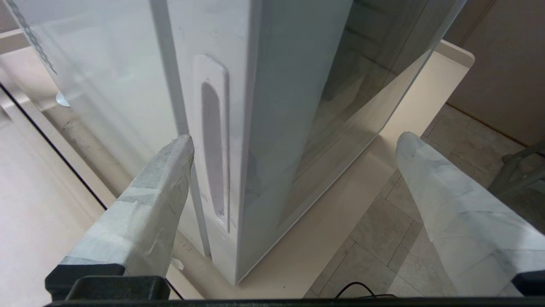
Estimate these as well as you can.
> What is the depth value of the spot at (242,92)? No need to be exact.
11 cm
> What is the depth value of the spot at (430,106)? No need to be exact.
61 cm
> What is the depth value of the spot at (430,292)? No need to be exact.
131 cm
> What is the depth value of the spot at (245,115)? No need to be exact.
12 cm
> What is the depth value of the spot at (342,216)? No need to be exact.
42 cm
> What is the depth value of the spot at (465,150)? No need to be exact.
208 cm
